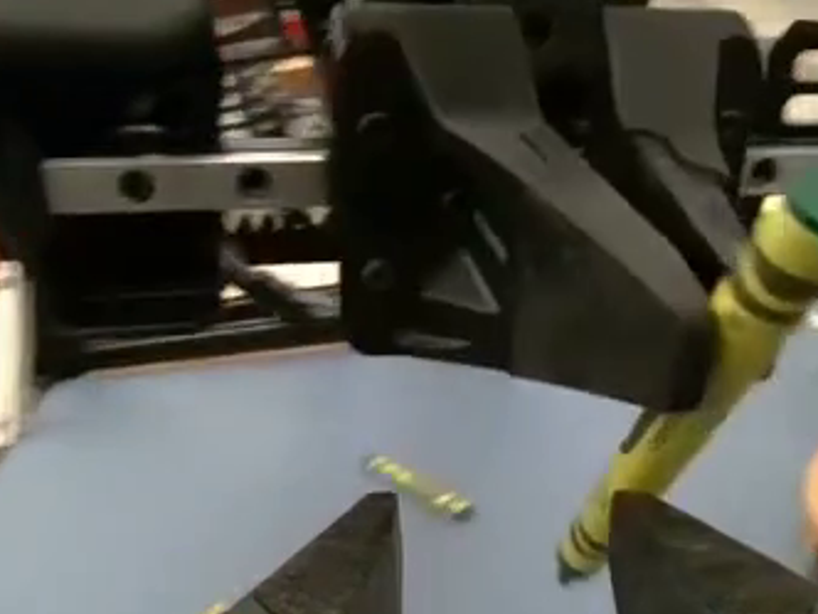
Work out how far the gripper fingertips are from the yellow crayon at x=718, y=390. 3.6 cm.
